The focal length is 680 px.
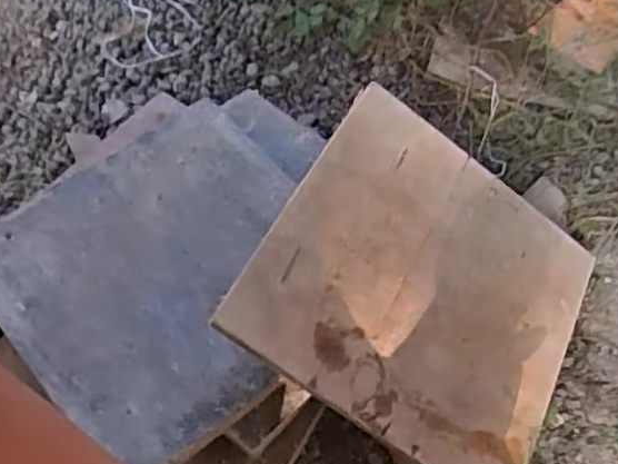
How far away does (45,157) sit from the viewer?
0.66 m

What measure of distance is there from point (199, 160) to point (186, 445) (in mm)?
239

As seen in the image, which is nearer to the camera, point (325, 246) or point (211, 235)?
point (325, 246)

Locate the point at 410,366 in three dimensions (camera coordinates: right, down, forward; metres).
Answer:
(0.073, 0.096, 0.482)

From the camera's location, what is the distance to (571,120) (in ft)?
2.17

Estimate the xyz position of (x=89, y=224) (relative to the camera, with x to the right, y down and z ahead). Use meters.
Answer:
(-0.172, -0.006, 0.543)

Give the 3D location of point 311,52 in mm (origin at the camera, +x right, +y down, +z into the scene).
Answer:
(3, -190, 738)

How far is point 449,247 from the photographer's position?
0.53m

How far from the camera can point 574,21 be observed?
69.7 cm

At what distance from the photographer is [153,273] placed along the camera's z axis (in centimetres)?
52.3

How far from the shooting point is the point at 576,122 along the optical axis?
0.66m

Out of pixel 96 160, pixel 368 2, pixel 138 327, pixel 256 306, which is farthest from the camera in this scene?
pixel 368 2

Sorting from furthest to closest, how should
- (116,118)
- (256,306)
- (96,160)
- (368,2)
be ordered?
(368,2)
(116,118)
(96,160)
(256,306)

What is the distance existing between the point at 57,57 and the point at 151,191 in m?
0.27

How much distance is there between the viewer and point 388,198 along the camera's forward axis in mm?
517

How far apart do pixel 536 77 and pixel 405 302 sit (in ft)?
1.07

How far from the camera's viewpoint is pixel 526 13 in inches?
28.86

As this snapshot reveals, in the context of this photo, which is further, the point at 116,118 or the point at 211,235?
the point at 116,118

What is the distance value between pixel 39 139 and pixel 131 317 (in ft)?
0.86

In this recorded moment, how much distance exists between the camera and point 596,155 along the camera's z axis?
2.143 ft

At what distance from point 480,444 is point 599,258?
21.8 cm

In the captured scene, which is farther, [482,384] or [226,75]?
[226,75]

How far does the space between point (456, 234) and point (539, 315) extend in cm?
9.4
